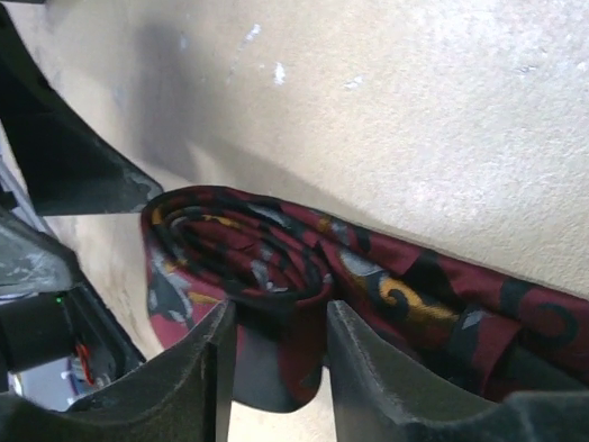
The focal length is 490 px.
The distance from the fingertips to the dark maroon patterned fabric necktie is 3.9 cm.
